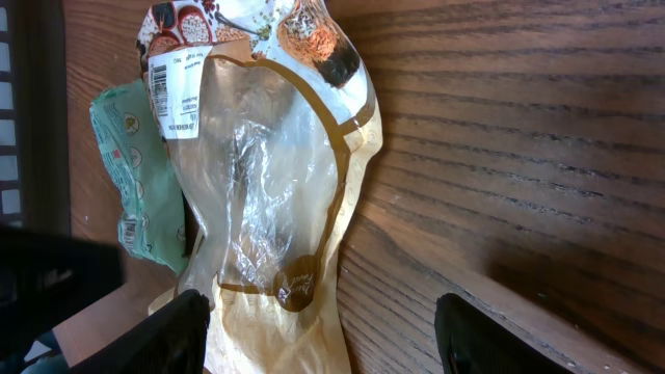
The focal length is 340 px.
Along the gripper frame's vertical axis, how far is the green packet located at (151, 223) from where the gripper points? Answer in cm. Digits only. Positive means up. -3
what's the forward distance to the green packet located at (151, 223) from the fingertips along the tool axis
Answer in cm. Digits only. 10
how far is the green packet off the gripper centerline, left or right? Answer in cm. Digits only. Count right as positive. -11
